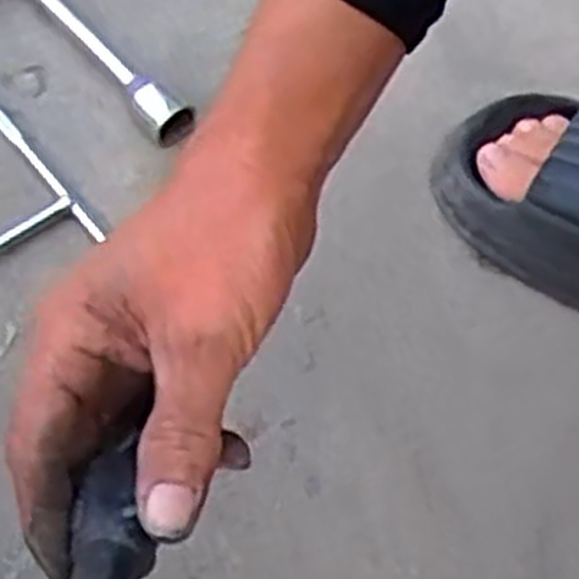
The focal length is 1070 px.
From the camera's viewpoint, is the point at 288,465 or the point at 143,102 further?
the point at 143,102

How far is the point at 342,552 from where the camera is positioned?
0.531 meters

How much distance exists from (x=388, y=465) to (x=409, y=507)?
0.024m

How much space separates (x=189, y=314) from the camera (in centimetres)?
32.5

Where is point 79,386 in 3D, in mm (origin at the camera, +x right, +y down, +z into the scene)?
(-66, 31, 338)

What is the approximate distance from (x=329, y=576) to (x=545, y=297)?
21.0 cm

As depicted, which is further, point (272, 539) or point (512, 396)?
point (512, 396)

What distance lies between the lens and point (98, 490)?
0.331m

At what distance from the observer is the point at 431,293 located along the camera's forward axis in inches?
24.52

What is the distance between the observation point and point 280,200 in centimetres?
33.9

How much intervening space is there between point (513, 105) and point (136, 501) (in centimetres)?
41.3

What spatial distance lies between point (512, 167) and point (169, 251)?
335 millimetres

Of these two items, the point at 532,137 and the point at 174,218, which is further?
the point at 532,137

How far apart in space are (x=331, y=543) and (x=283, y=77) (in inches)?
10.63

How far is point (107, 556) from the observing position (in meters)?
0.308

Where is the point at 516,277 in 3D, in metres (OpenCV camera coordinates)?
(0.130, -0.007, 0.625)

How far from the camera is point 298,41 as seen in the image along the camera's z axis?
1.132ft

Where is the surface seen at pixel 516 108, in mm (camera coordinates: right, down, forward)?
(137, -109, 653)

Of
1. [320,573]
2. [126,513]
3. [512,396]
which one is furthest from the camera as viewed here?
[512,396]

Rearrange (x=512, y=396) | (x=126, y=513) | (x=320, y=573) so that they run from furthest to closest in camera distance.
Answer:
(x=512, y=396), (x=320, y=573), (x=126, y=513)

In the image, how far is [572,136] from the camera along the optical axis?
60.6cm

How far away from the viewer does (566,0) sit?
28.40 inches

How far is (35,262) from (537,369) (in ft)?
0.928
